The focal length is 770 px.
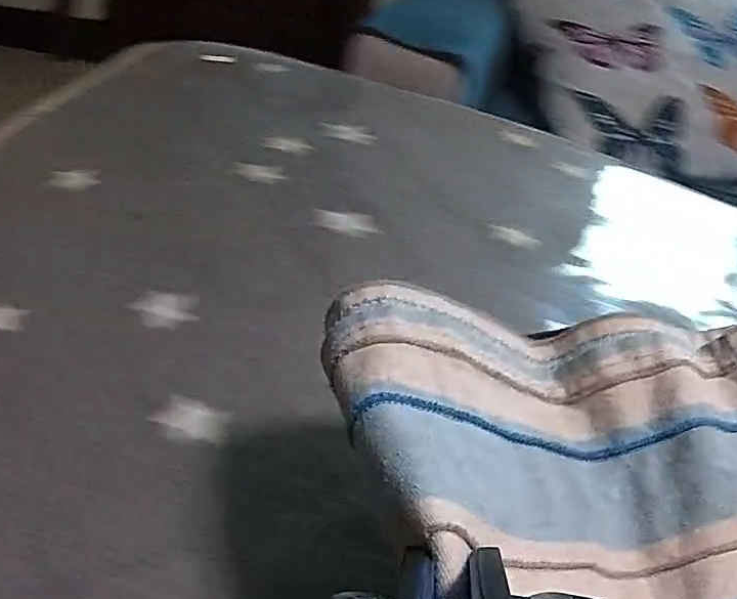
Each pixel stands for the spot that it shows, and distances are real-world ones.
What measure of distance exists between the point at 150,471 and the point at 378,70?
3.406 ft

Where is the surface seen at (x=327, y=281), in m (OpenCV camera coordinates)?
(-0.020, -0.009, 0.373)

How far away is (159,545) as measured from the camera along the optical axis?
237mm

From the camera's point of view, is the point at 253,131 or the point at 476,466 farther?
the point at 253,131

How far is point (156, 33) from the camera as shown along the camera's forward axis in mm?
2317

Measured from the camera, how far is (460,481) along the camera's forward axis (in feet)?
0.58

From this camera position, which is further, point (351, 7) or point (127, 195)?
point (351, 7)

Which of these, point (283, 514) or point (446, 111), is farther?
point (446, 111)

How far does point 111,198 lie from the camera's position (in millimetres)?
400

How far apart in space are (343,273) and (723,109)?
1.31 meters

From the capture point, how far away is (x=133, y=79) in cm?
53.4

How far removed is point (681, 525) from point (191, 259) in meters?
0.26

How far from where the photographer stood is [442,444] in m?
0.18

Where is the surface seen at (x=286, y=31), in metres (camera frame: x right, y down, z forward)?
(-0.265, -0.830, 2.235)

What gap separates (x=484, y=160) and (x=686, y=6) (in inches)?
48.85

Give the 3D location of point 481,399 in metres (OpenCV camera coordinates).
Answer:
(0.031, 0.027, 0.203)

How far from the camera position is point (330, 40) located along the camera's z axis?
2219 mm

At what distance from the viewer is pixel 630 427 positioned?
0.21 meters

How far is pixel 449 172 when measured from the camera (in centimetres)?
49.7

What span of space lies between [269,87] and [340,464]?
1.181 feet

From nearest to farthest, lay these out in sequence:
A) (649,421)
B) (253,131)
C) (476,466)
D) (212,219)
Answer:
1. (476,466)
2. (649,421)
3. (212,219)
4. (253,131)

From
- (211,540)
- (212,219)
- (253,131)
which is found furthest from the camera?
(253,131)

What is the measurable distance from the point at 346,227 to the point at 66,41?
225.7cm
